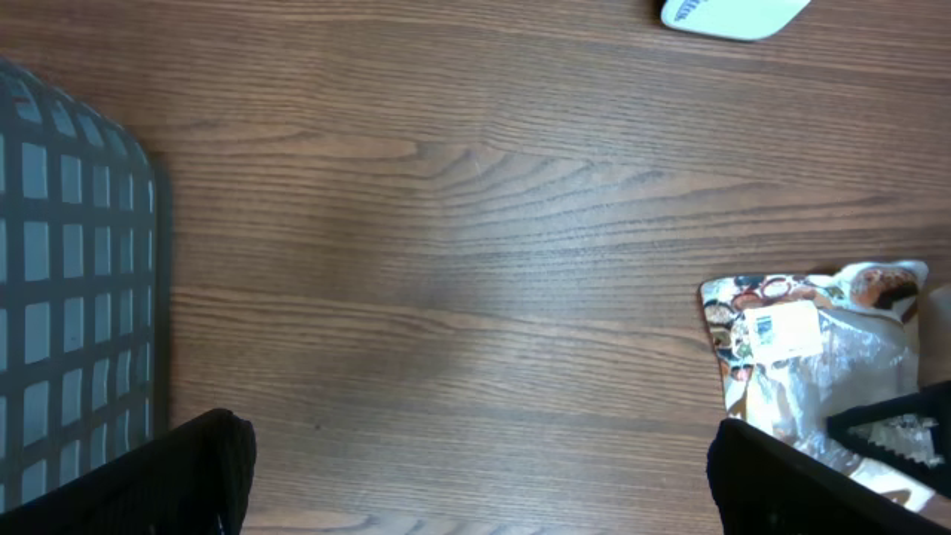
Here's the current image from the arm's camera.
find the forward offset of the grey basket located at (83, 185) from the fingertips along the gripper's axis About 16.1 centimeters along the axis.
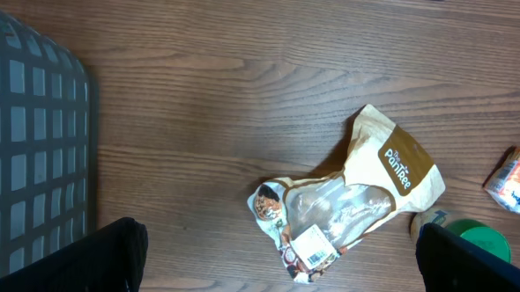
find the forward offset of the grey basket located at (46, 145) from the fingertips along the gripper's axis About 13.9 centimeters along the axis.
